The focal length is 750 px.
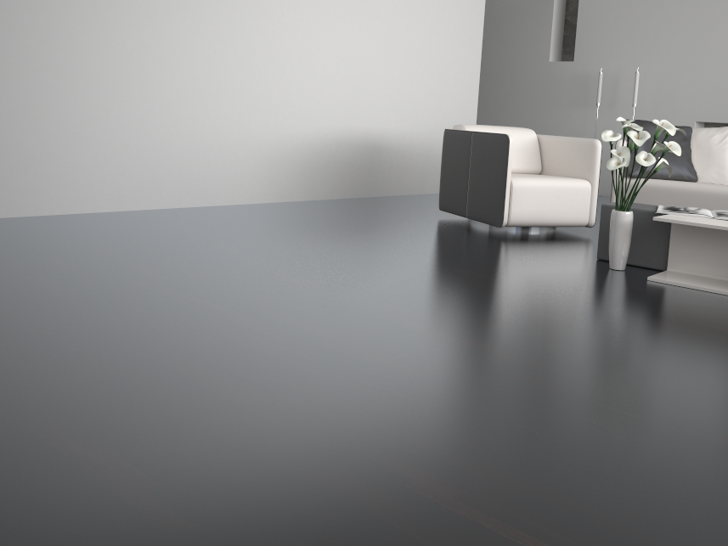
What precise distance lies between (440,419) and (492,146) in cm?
330

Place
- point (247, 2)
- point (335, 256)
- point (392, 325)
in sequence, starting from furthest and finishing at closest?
point (247, 2) → point (335, 256) → point (392, 325)

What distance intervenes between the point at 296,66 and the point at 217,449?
454 cm

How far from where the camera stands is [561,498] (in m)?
1.53

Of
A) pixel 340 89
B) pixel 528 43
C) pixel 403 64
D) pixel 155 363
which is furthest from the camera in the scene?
pixel 528 43

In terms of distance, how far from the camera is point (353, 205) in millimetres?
5936

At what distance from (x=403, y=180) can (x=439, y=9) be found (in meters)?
1.67

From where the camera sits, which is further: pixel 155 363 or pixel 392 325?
pixel 392 325

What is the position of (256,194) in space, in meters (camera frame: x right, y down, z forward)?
(-0.82, -0.60, 5.68)

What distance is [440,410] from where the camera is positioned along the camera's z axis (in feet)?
6.34

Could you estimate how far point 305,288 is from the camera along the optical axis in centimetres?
311

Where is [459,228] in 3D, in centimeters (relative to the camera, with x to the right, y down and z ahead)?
(65, -30, 505)

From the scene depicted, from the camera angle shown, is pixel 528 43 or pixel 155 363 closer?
pixel 155 363

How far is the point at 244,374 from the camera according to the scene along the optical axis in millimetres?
2088

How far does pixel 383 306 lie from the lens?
291cm

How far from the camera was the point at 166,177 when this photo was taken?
5076 mm

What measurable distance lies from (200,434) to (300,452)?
0.76ft

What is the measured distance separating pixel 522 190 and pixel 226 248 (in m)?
2.03

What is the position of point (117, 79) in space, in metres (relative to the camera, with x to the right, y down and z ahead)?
(-1.57, -1.23, 4.66)

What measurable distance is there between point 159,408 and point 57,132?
3179 millimetres

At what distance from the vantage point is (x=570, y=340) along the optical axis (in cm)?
262

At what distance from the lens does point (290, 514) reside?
55.7 inches
